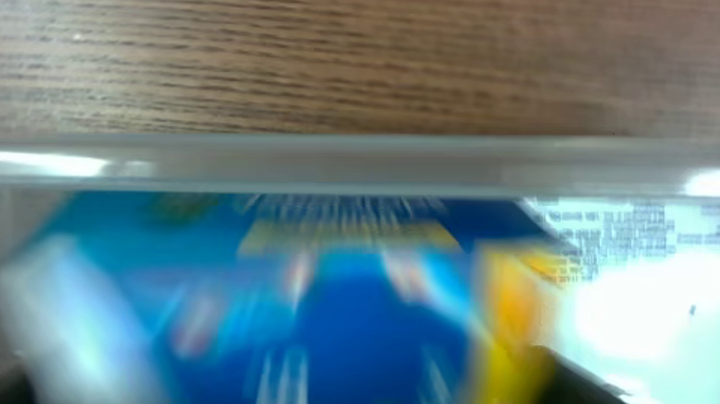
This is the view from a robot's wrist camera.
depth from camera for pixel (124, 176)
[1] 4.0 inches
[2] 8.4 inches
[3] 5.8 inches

[3]

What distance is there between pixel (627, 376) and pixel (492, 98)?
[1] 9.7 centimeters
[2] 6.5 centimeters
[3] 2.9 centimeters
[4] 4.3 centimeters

[1]

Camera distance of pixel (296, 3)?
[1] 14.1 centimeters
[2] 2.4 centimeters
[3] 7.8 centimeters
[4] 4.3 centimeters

[1]

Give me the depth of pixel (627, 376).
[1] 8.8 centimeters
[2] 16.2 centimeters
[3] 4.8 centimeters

[2]

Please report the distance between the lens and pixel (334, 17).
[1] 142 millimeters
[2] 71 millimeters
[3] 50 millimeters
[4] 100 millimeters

[1]

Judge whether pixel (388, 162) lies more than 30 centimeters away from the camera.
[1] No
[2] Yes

[1]

